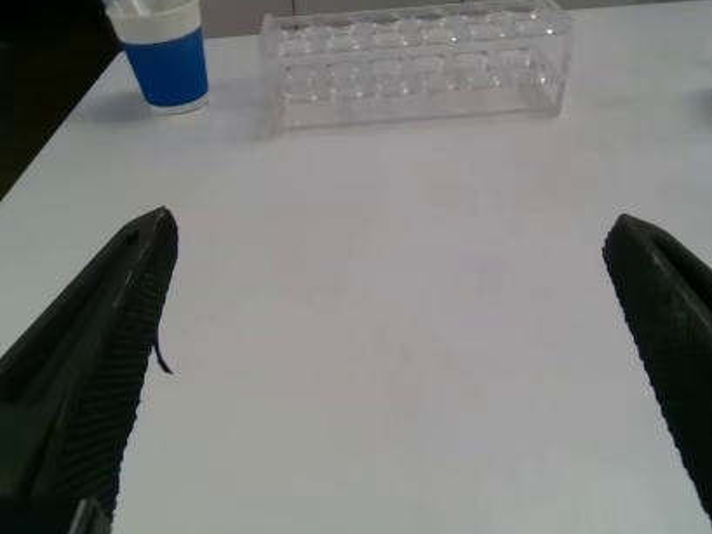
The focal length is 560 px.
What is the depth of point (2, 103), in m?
2.45
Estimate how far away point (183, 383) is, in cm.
28.2
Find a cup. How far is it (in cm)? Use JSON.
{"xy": [161, 35], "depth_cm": 45.9}
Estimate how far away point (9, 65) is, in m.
2.77
